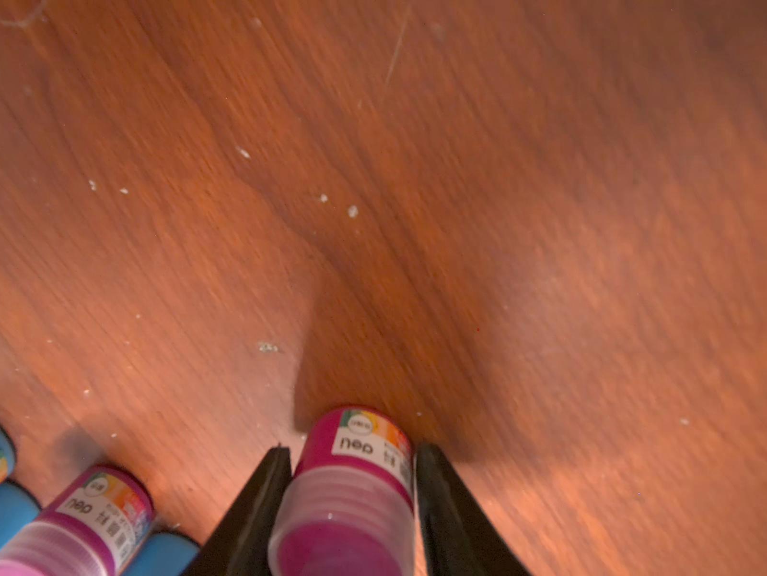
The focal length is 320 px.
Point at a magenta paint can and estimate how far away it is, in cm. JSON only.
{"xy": [344, 519], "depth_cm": 7.2}
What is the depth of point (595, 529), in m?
0.095
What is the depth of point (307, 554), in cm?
6.7
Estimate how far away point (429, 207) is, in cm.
7.6
